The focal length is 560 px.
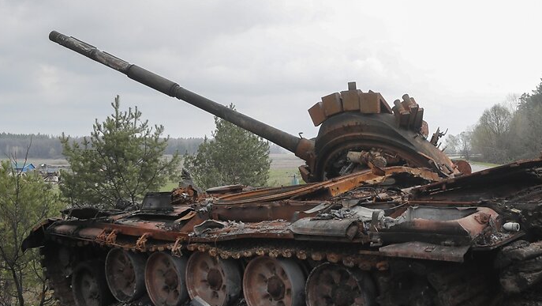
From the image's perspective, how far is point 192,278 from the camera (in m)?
8.45

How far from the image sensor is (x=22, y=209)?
16387 millimetres

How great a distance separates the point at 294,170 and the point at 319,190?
5054 cm

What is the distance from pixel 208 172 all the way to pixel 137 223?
738 inches

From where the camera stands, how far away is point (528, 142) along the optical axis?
38.2 m

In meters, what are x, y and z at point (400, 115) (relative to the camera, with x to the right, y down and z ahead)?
(2.03, -0.60, 8.58)

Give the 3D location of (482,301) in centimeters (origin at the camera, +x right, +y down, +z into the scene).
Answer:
(220, 155, 556)

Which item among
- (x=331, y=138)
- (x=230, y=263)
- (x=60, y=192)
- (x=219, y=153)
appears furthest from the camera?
(x=219, y=153)

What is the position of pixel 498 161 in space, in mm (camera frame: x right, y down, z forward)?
(19892, 746, 46836)

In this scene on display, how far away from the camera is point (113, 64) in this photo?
40.3 feet

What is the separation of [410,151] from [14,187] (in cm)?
1275

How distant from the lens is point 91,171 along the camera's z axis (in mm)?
19785

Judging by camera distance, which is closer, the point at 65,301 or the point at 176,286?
the point at 176,286

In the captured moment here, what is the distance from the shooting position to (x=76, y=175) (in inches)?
788

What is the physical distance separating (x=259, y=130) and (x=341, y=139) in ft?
7.19

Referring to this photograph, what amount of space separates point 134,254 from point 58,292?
97.6 inches

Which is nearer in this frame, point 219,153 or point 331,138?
point 331,138

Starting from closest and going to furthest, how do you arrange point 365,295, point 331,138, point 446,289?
point 446,289
point 365,295
point 331,138

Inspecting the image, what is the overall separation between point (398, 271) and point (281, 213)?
2.27 m

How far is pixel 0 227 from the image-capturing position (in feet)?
51.7

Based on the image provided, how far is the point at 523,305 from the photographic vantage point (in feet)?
21.3

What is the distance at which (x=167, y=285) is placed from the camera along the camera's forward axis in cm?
909

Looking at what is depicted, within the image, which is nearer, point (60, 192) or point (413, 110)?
point (413, 110)
